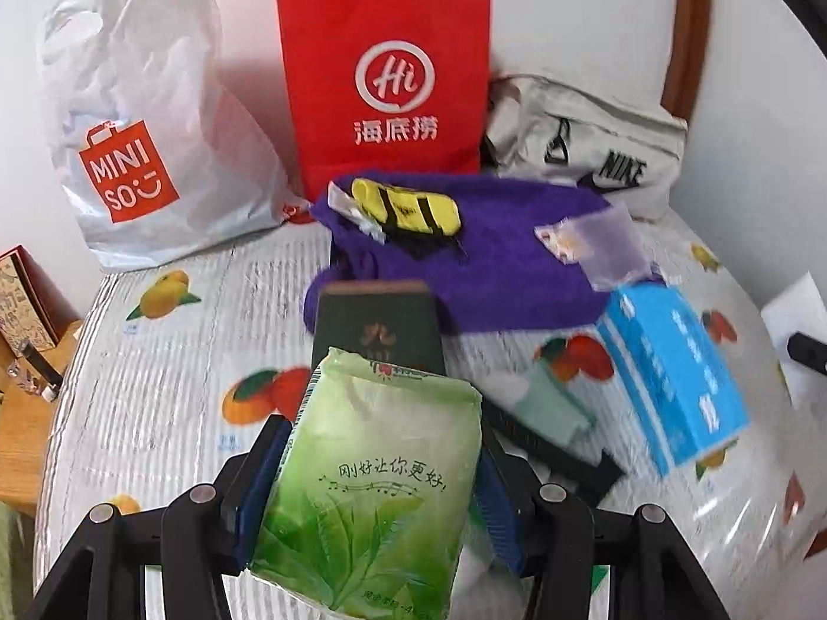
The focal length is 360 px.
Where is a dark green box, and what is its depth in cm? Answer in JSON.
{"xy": [377, 328], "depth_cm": 22.0}
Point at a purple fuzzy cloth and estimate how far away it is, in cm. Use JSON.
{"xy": [501, 251], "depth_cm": 36.0}
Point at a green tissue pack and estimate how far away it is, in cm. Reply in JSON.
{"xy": [377, 487], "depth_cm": 8.3}
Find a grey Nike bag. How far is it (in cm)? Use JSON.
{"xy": [590, 156], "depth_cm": 36.7}
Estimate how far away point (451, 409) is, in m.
0.096
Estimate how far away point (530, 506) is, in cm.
6.9
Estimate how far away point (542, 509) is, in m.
0.068
